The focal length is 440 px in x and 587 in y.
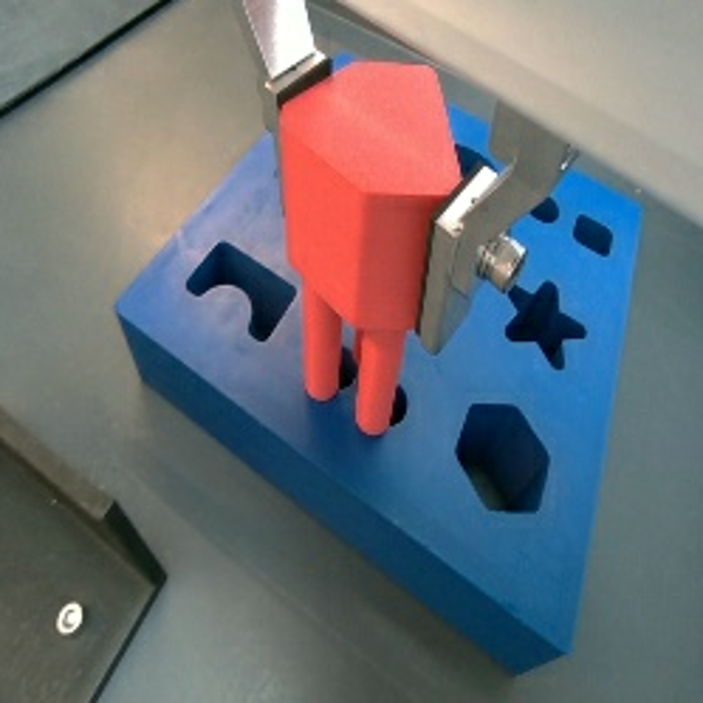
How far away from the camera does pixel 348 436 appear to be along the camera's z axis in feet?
0.624

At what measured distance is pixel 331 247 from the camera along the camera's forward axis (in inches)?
5.01

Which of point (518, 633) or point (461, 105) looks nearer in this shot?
point (518, 633)

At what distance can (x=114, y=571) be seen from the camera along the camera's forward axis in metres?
0.199

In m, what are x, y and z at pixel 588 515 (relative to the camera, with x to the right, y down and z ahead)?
(0.100, 0.052, 0.187)

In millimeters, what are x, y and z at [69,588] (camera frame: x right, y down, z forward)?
(-126, 80, 194)

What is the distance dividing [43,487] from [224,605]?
3.91 inches

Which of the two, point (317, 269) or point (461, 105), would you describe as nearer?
point (317, 269)

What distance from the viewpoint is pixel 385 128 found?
0.400ft

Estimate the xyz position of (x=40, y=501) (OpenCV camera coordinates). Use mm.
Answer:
(-150, 54, 209)

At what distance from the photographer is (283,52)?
4.95 inches

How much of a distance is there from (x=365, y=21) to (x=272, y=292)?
0.311m

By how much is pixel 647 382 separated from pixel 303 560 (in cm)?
23.3

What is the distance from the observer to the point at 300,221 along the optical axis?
134 millimetres

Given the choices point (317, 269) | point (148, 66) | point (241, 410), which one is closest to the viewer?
point (317, 269)

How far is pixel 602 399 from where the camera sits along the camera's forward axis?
0.213m

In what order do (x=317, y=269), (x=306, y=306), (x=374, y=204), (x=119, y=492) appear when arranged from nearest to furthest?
(x=374, y=204) < (x=317, y=269) < (x=306, y=306) < (x=119, y=492)

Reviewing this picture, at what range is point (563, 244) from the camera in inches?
10.17

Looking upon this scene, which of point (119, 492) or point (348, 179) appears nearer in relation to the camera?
point (348, 179)

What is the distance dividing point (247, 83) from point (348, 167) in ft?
1.042

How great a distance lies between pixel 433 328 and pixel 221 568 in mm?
143

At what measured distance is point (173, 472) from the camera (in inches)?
8.89

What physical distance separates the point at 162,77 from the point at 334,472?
1.073 feet
